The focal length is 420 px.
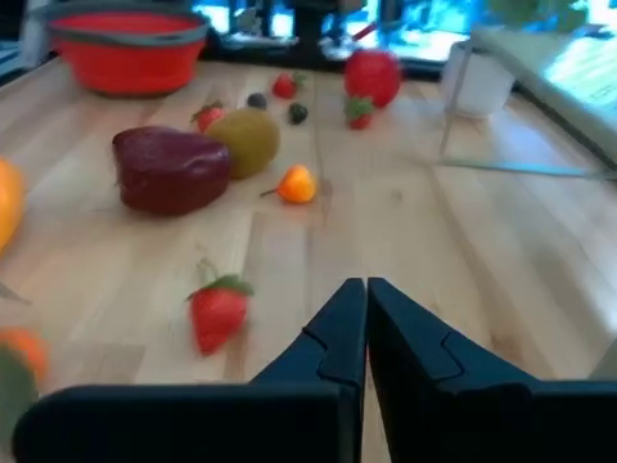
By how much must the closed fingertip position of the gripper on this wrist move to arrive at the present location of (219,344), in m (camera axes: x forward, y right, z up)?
(0.123, -0.065, -0.043)

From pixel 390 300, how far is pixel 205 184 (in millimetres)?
254

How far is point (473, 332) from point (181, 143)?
239 mm

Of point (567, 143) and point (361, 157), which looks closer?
point (361, 157)

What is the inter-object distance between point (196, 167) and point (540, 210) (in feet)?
1.014

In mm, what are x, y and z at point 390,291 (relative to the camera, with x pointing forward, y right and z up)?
(95, 19, -14)

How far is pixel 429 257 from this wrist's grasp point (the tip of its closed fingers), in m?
0.219

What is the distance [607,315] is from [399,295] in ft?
0.869

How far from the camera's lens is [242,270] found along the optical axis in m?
0.287

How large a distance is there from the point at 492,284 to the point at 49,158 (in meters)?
0.387

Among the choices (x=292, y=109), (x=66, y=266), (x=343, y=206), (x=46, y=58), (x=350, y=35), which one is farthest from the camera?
(x=350, y=35)

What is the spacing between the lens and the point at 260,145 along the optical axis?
37.2 cm

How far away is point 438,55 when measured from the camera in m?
0.731

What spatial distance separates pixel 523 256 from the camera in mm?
322

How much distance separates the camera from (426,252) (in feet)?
1.042

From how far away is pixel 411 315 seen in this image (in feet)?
0.265

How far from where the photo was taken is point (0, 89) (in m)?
0.500

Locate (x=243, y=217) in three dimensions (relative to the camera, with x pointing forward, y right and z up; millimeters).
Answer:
(335, -51, 11)

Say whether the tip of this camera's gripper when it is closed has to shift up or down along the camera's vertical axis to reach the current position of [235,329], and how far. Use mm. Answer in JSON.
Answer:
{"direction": "down", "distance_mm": 37}

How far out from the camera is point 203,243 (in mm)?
307

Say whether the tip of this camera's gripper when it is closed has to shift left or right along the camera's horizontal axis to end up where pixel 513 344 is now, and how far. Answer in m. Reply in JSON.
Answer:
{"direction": "right", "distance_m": 0.109}

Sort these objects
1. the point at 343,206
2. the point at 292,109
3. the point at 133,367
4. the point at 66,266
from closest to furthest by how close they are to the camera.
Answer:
the point at 133,367 → the point at 66,266 → the point at 343,206 → the point at 292,109

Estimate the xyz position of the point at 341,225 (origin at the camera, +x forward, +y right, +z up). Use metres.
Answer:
(0.337, 0.027, 0.005)

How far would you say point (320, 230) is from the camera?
1.084 ft

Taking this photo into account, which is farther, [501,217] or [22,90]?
[22,90]

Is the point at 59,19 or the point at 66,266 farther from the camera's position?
the point at 59,19

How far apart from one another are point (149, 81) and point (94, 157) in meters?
0.144
